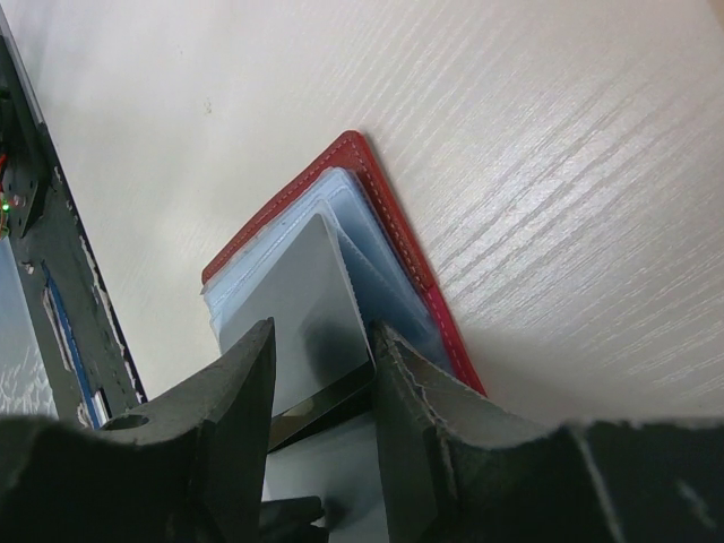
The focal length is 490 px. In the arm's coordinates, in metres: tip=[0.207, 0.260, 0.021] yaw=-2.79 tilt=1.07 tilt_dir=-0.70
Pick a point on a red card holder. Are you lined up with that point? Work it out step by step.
Red card holder: at (347, 155)
Going straight down, the gripper lands at: (321, 328)
Offset right in the image ≈ 0.000 m
Offset up in the image ≈ 0.054 m
Image right, in the arm's axes = (cos(yaw), sin(yaw)) = (cos(-2.79), sin(-2.79)) = (-0.939, -0.344)
Image up, in the arm's axes = (-sin(yaw), cos(yaw)) = (0.344, -0.939)
Move = offset right × image right + offset up × image up = 0.000 × (-0.939, -0.344) + 0.054 × (0.344, -0.939) = (0.019, -0.051) m
Goal = tip + move = (0.207, 0.260) + (0.019, -0.051) = (0.226, 0.209) m
Distance to move = √(0.019² + (-0.051)²) = 0.054 m
Lined up (within 0.02 m)? 0.054 ≥ 0.02, so no
